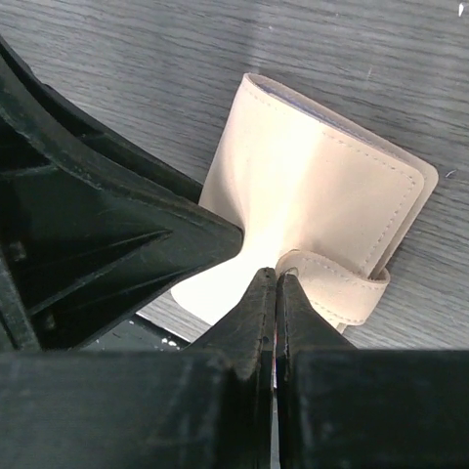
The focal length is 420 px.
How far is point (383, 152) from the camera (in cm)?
13.4
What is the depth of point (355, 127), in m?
0.149
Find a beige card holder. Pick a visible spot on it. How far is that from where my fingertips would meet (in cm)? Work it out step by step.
Where the fingertips would meet: pixel (276, 283), depth ~ 14.9 cm
Beige card holder: pixel (321, 190), depth ~ 14.3 cm
Forward = object depth - fingertip depth = 14.3 - 14.9 = -0.6 cm
Right of the fingertips ~ 1.5 cm
Down from the fingertips ~ -3.2 cm
Distance = sqrt(forward**2 + right**2 + down**2) = sqrt((-0.6)**2 + 1.5**2 + (-3.2)**2) = 3.6 cm
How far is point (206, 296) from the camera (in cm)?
18.6
